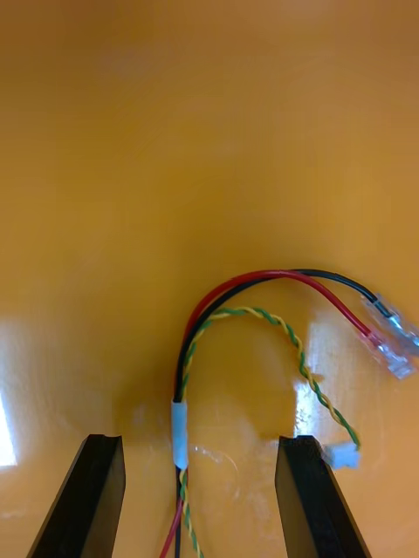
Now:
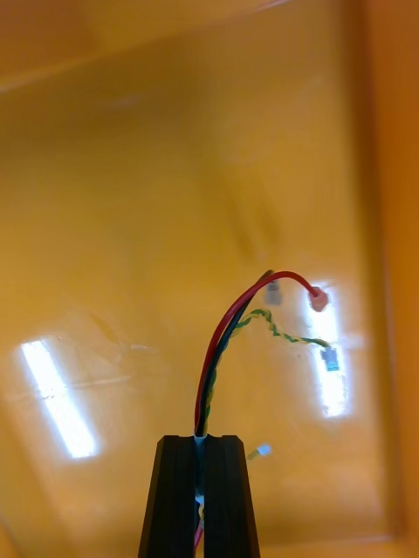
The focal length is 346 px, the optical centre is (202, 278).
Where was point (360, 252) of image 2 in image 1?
out of view
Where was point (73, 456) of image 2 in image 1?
out of view
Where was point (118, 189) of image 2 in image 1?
[225, 190]
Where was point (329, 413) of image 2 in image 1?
out of view
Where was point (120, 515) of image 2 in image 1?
out of view
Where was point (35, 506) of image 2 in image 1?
out of view
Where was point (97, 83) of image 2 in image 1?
out of view
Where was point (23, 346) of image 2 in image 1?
out of view
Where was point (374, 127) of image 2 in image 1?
out of view
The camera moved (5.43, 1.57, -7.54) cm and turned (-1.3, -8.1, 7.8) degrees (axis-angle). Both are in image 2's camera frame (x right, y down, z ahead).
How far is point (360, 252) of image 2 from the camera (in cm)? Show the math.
Match in image 1: out of view, so can't triangulate
Estimated depth ~ 16.2 cm
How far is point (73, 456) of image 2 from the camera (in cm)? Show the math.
Match in image 1: out of view, so can't triangulate
Estimated depth ~ 21.8 cm
